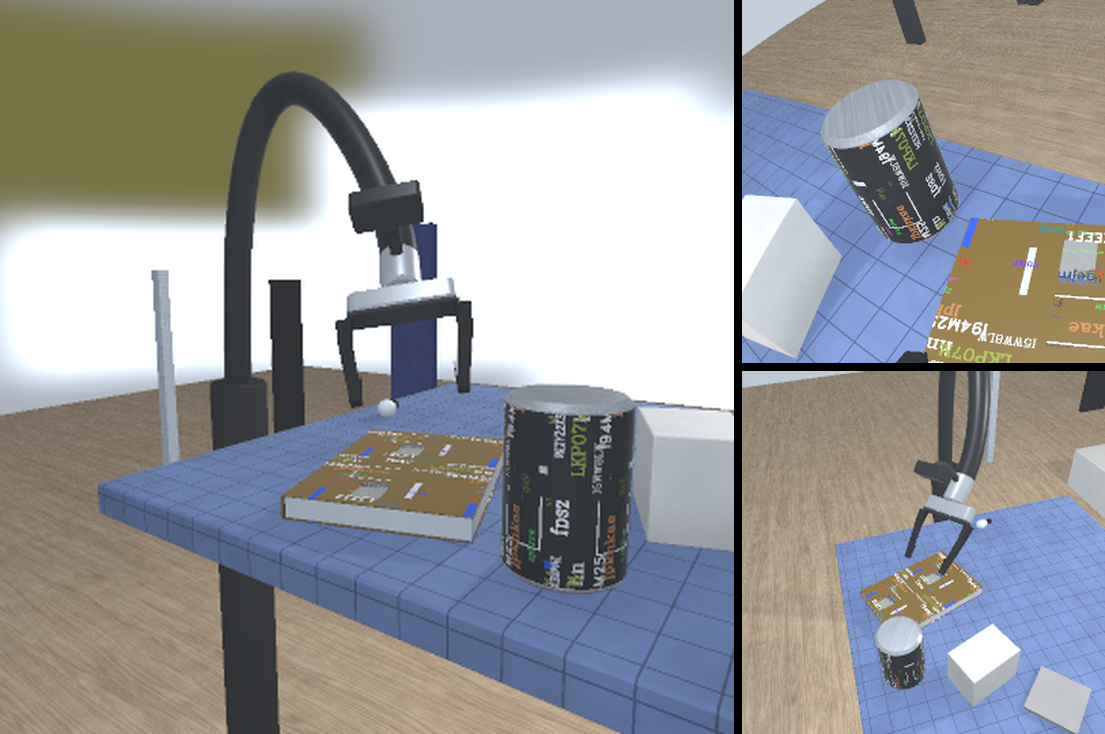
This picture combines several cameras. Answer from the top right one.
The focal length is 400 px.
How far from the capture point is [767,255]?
0.26m

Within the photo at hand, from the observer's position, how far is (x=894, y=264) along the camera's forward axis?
311mm

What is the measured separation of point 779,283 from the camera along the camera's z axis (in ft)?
0.89

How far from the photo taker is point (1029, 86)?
1.79 metres

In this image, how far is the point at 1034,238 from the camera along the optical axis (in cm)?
25.8

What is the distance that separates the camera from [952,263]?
0.959 feet

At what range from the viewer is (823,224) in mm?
374

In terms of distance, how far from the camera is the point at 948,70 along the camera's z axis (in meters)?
2.16
